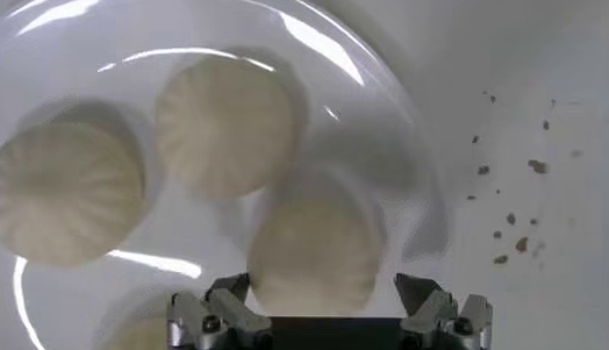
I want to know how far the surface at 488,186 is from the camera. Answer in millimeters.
Roughly 265 mm.
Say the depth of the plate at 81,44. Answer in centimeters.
About 22 cm.
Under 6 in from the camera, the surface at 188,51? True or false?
False
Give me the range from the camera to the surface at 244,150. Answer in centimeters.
I'd estimate 23 cm.
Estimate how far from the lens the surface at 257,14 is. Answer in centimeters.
Looks like 23 cm.
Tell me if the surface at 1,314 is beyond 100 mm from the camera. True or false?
True
